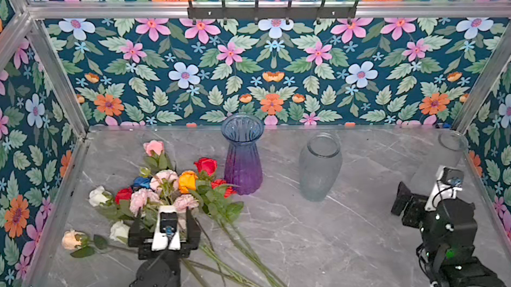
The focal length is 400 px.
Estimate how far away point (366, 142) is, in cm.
120.4
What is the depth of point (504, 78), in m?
1.06
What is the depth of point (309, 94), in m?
1.17
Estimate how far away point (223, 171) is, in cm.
104.2
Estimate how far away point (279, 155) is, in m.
1.16
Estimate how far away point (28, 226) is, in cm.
99.4
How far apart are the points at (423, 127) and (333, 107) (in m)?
0.31
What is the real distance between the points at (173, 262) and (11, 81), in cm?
58.9
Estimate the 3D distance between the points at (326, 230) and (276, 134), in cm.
35.3
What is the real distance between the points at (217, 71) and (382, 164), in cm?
53.9
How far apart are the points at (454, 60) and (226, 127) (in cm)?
66.1
